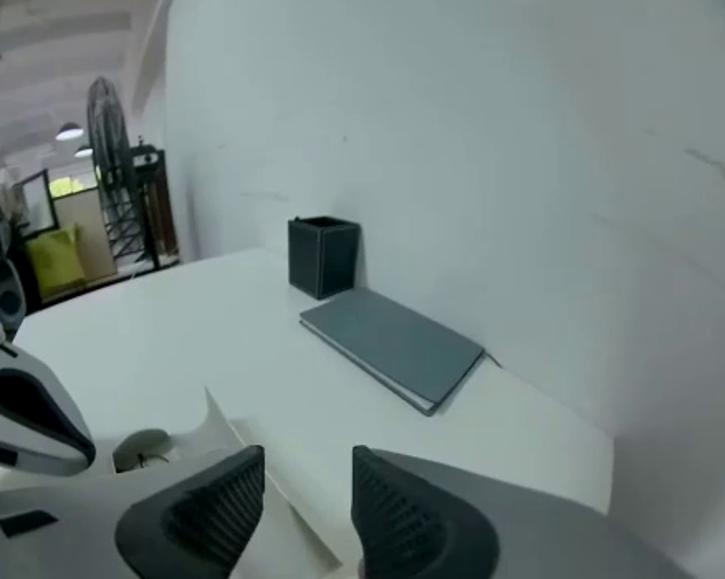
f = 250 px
> What is the depth value of the spot at x=409, y=291?
Approximately 42.5 centimetres.
> Let me know the depth of the spot at x=270, y=470.
Approximately 16.7 centimetres.
> Report the depth value at the spot at x=235, y=179.
The camera is 73.2 centimetres from the spot at x=235, y=179.
> I'd like to know how much farther the spot at x=376, y=270 is than the spot at x=163, y=416 from where the camera is.
It's 27.8 centimetres farther away.
> Guess how far the spot at x=116, y=349 is from the lens.
About 24.4 centimetres.
> What distance separates the spot at x=235, y=179 from the spot at x=376, y=270?
About 60.9 centimetres, straight-line.
> The spot at x=80, y=291 — depth?
Close to 153.1 centimetres.
